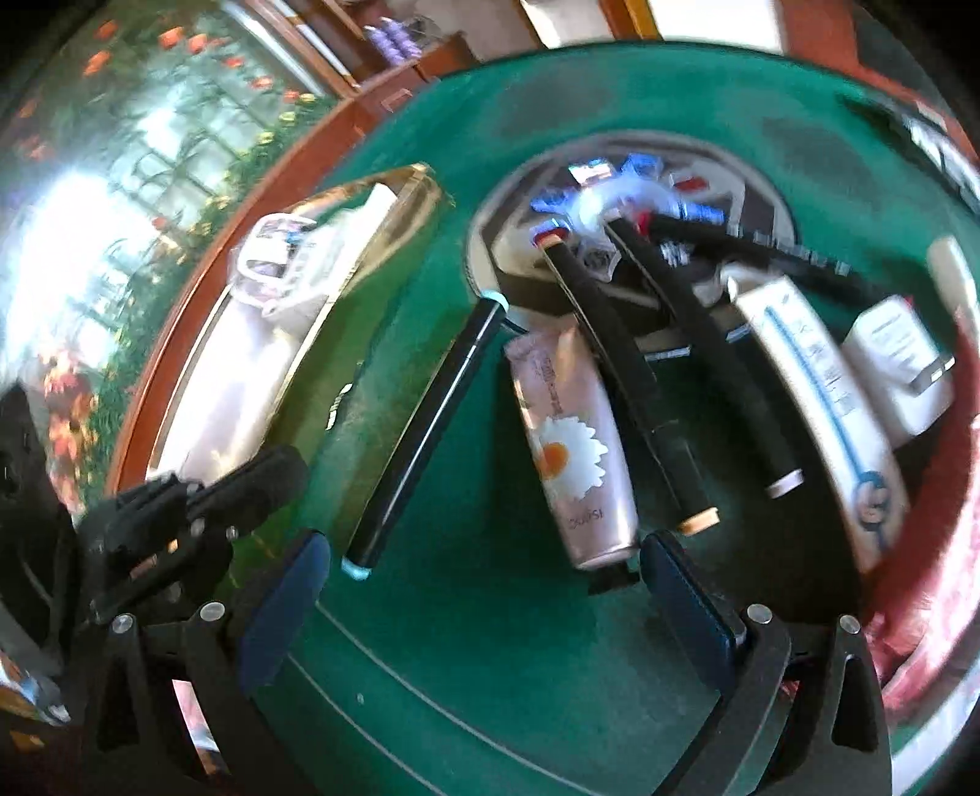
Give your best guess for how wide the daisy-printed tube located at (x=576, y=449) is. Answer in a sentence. A gripper closing on the daisy-printed tube located at (x=576, y=449) needs an opening of about 3.1 centimetres.
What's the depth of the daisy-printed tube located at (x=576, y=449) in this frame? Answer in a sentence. In this image, the depth of the daisy-printed tube located at (x=576, y=449) is roughly 12.5 centimetres.
